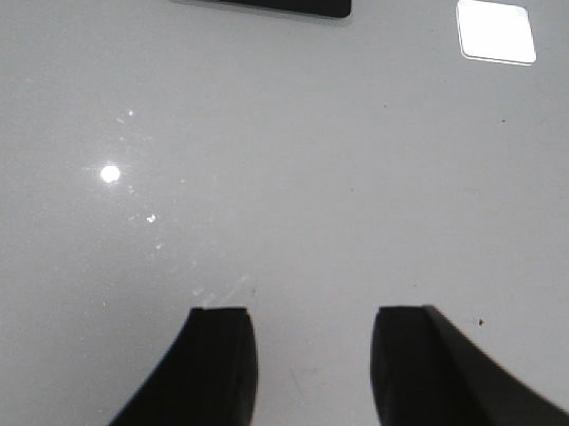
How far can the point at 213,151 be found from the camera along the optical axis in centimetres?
38.2

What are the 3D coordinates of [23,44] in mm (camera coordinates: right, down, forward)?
(-201, -130, 410)

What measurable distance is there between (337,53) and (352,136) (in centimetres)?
8.5

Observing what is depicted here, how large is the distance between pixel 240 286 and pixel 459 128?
0.716 feet

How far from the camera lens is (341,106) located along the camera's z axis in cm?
41.3

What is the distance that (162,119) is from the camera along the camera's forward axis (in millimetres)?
391

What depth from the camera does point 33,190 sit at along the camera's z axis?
1.165 ft

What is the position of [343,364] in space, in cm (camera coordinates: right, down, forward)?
(3.6, 9.3, 32.1)

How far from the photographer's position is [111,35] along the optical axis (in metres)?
0.423

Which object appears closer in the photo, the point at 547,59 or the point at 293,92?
the point at 293,92

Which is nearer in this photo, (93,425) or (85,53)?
(93,425)

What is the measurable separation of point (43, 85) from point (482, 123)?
34.1 cm

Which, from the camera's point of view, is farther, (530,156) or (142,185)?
(530,156)

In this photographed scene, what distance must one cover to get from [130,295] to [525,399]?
0.933 feet

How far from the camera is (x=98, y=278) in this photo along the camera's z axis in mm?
332

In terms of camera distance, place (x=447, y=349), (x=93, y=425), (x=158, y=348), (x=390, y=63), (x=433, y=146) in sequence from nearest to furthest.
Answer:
(x=447, y=349) < (x=93, y=425) < (x=158, y=348) < (x=433, y=146) < (x=390, y=63)

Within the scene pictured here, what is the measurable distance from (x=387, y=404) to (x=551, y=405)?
28 millimetres

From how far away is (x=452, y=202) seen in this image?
1.251ft

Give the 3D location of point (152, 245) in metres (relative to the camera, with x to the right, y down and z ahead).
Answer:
(-0.086, 0.021, 0.345)

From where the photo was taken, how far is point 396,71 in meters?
0.435

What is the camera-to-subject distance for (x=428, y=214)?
0.375 metres

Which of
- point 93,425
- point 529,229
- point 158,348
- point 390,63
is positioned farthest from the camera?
point 390,63

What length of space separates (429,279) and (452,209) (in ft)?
0.196
